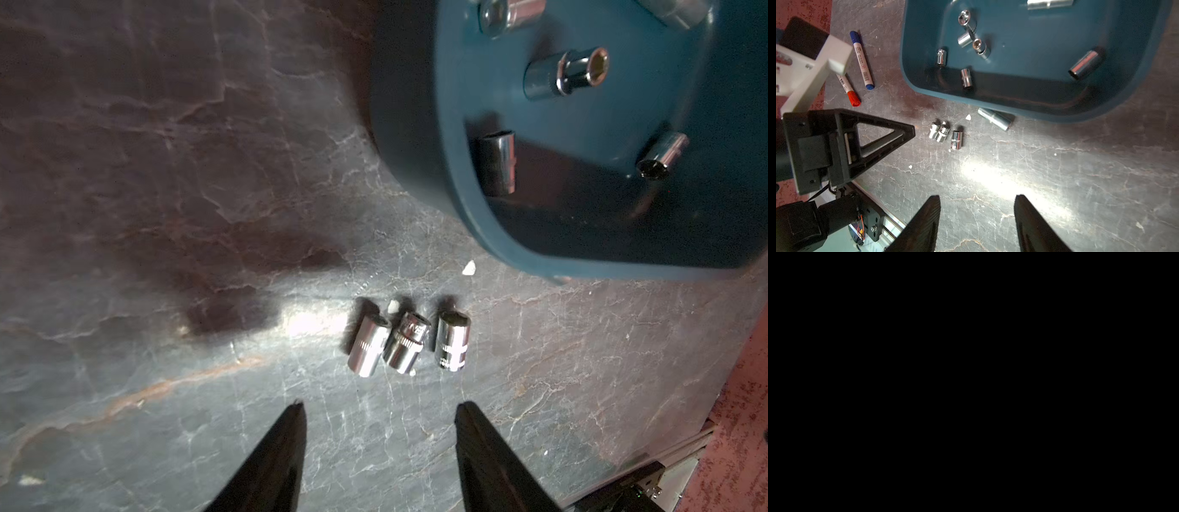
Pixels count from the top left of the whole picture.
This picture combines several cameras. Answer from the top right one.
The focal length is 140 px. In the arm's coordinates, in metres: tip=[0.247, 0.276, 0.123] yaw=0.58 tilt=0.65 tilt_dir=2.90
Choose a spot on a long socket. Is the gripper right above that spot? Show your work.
Long socket: at (996, 119)
Spot straight below the gripper: (1012, 163)
Error right in the image ≈ -0.018 m
Error up in the image ≈ 0.057 m
Image right, in the arm's axes = (cos(yaw), sin(yaw)) = (cos(0.58), sin(0.58)) = (0.836, 0.548)
Image up, in the arm's axes = (-sin(yaw), cos(yaw)) = (-0.548, 0.836)
Move = error right × image right + error up × image up = -0.018 × (0.836, 0.548) + 0.057 × (-0.548, 0.836) = (-0.046, 0.038) m
New position = tip + move = (0.247, 0.276) + (-0.046, 0.038) = (0.201, 0.314) m
Distance to move = √((-0.046)² + 0.038²) = 0.060 m
Lined up (within 0.02 m)? 0.060 ≥ 0.02, so no
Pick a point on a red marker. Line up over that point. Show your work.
Red marker: at (849, 91)
Spot straight below the gripper: (1012, 163)
Error right in the image ≈ -0.394 m
Error up in the image ≈ 0.121 m
Image right, in the arm's axes = (cos(yaw), sin(yaw)) = (cos(0.58), sin(0.58)) = (0.836, 0.548)
Image up, in the arm's axes = (-sin(yaw), cos(yaw)) = (-0.548, 0.836)
Move = error right × image right + error up × image up = -0.394 × (0.836, 0.548) + 0.121 × (-0.548, 0.836) = (-0.396, -0.115) m
New position = tip + move = (0.247, 0.276) + (-0.396, -0.115) = (-0.149, 0.161) m
Distance to move = √((-0.396)² + (-0.115)²) = 0.412 m
Lined up to begin with (within 0.02 m)? 0.412 ≥ 0.02, so no
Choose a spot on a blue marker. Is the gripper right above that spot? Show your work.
Blue marker: at (862, 60)
Spot straight below the gripper: (1012, 163)
Error right in the image ≈ -0.339 m
Error up in the image ≈ 0.185 m
Image right, in the arm's axes = (cos(yaw), sin(yaw)) = (cos(0.58), sin(0.58)) = (0.836, 0.548)
Image up, in the arm's axes = (-sin(yaw), cos(yaw)) = (-0.548, 0.836)
Move = error right × image right + error up × image up = -0.339 × (0.836, 0.548) + 0.185 × (-0.548, 0.836) = (-0.385, -0.031) m
New position = tip + move = (0.247, 0.276) + (-0.385, -0.031) = (-0.138, 0.245) m
Distance to move = √((-0.385)² + (-0.031)²) = 0.386 m
Lined up (within 0.02 m)? 0.386 ≥ 0.02, so no
